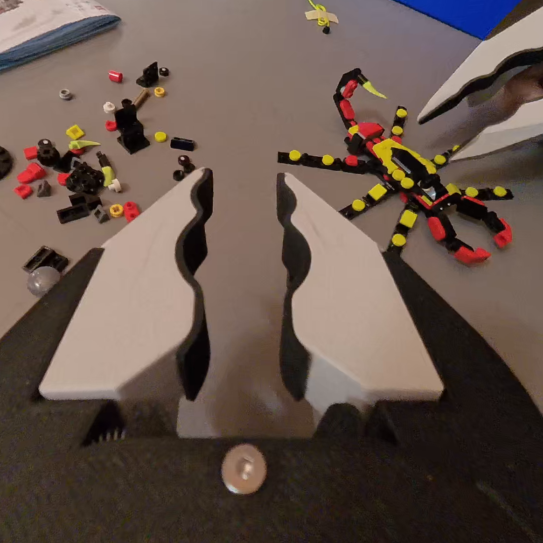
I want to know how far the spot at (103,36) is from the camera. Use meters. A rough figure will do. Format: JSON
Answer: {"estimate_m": 0.29}
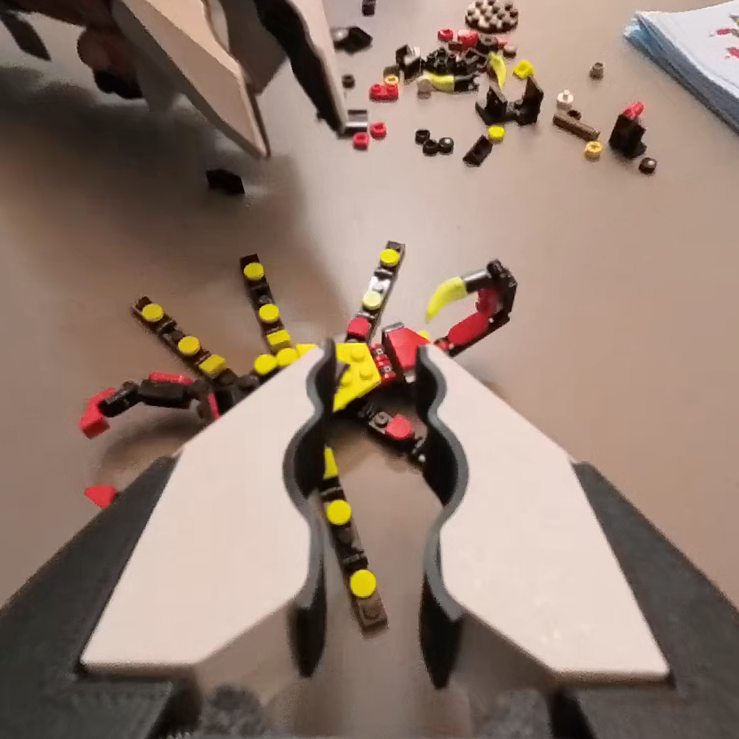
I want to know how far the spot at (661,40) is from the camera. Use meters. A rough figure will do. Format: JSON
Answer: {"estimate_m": 0.32}
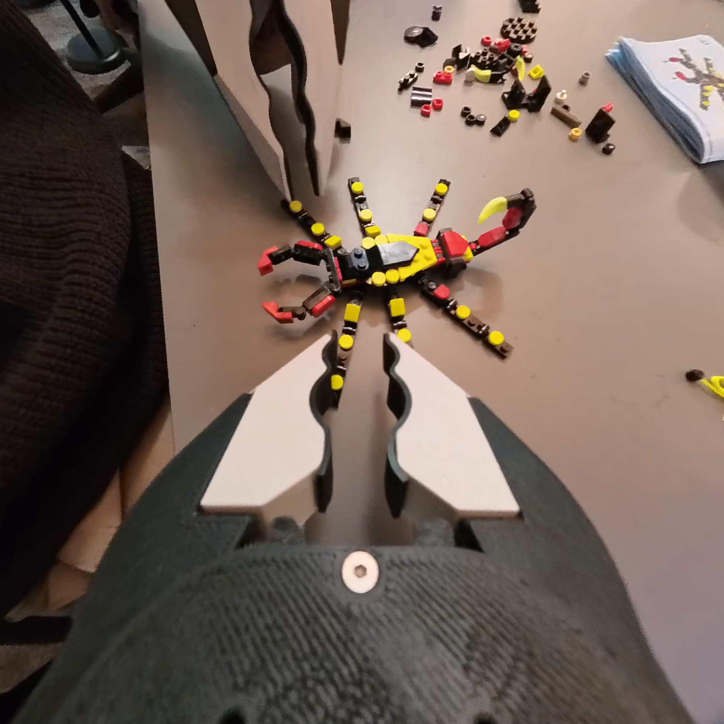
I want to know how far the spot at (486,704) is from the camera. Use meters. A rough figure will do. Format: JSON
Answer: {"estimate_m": 0.04}
